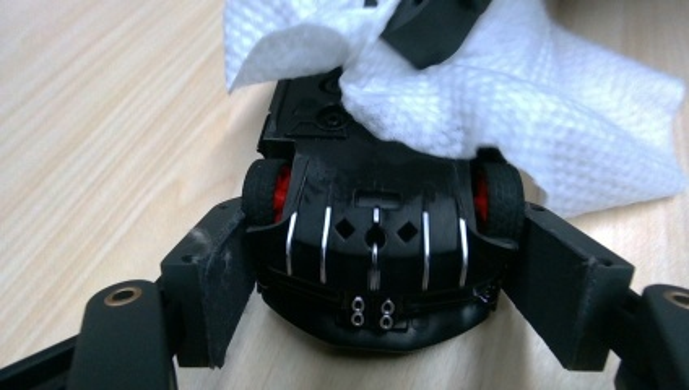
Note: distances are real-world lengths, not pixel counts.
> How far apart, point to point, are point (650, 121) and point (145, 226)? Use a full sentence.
The direct distance between point (650, 121) and point (145, 226) works out to 192 millimeters.
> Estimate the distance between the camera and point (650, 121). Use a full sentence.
The distance from the camera to point (650, 121) is 128 millimeters.
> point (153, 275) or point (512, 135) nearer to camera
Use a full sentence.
Checking point (153, 275) against point (512, 135), the one with less depth is point (512, 135).
